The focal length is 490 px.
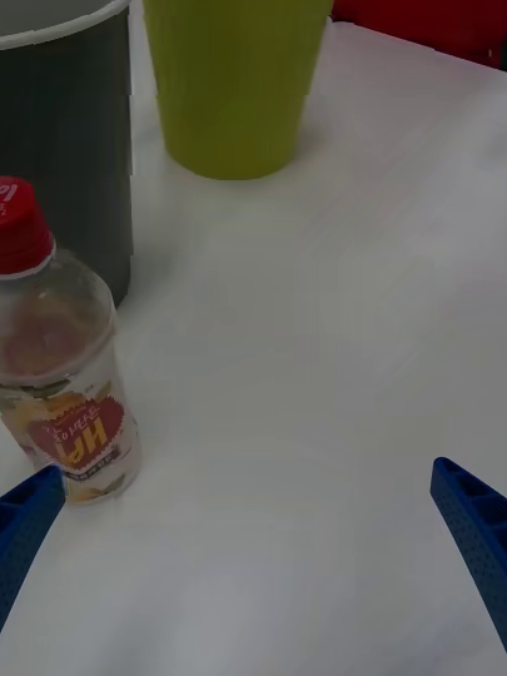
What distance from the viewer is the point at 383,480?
342mm

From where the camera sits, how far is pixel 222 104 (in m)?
0.476

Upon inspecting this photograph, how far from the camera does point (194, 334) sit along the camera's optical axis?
0.409m

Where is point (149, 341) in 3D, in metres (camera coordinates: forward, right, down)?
(0.401, -0.085, 0.003)

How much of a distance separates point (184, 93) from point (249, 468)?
36.4 centimetres

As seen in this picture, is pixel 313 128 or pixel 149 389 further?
pixel 313 128

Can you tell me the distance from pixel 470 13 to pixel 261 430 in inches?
32.24

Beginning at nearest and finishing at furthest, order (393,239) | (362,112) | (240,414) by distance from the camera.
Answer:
1. (240,414)
2. (393,239)
3. (362,112)

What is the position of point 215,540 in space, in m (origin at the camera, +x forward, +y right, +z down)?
(0.309, -0.024, 0.128)

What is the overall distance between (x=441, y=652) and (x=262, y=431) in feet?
0.561

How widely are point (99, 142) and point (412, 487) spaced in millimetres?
305

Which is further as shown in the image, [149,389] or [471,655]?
[149,389]

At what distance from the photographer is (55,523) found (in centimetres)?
30.8

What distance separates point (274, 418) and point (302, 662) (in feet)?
0.504

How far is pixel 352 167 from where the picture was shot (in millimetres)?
581

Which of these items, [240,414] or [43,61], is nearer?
[43,61]

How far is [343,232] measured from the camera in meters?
0.504

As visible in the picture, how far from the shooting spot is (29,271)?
188 millimetres

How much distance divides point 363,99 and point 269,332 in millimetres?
451

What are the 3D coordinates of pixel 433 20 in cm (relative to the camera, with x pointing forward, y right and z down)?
(81.7, 30.2, -53.2)

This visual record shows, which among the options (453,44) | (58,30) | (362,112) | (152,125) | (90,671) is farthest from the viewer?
(453,44)

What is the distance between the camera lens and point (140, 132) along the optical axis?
59.5 cm

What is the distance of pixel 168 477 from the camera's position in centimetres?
33.2
